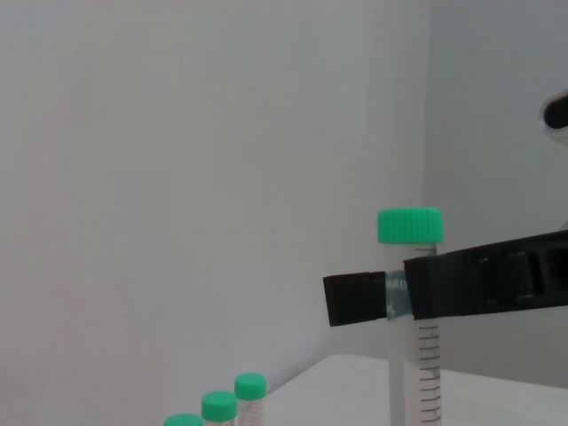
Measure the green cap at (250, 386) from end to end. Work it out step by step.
True span ≈ 2.2 cm
Edge pixels: (234, 386), (266, 386)
Apparent span = 266 − 234 = 32 px
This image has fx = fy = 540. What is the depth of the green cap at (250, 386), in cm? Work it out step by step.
Distance from the camera = focal length × true span ÷ apparent span = 540 × 2.2 ÷ 32 = 37.1 cm
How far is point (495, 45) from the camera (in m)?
1.033
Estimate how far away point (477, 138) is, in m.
1.050
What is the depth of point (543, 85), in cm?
98.9
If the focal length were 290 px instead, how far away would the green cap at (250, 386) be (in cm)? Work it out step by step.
Distance from the camera = focal length × true span ÷ apparent span = 290 × 2.2 ÷ 32 = 19.9 cm
